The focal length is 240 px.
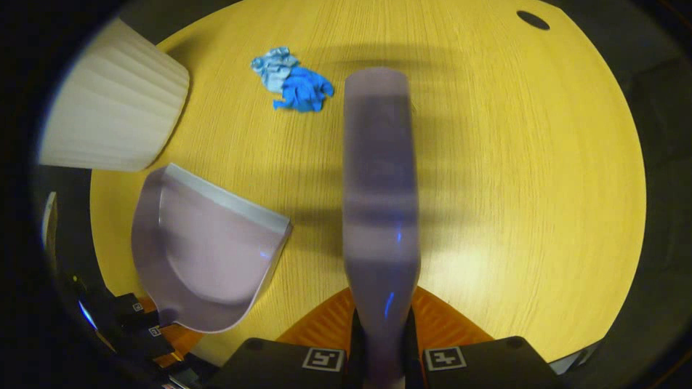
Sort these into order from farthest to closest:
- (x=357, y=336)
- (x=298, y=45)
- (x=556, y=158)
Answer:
(x=298, y=45) > (x=556, y=158) > (x=357, y=336)

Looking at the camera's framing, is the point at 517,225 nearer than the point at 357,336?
No

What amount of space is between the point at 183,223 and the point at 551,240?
0.351 metres

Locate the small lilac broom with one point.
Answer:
[379,184]

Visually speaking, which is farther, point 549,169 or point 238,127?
point 238,127

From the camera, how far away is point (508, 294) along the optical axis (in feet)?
0.453

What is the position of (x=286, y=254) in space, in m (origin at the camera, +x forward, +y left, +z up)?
(0.180, 0.050, -0.055)

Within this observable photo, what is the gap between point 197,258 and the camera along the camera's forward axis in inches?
7.80

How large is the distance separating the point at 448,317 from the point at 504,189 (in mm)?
116

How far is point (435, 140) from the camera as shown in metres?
0.159

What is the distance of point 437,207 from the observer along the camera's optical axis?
0.518 feet

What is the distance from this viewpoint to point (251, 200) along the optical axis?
189 millimetres

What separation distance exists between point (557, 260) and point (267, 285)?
0.842 feet

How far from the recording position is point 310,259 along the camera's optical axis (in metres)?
0.175

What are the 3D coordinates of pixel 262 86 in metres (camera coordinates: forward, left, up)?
(0.191, 0.084, 0.116)

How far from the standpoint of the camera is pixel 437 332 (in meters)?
0.078

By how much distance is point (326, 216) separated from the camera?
0.174 metres

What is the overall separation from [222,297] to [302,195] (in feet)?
0.495
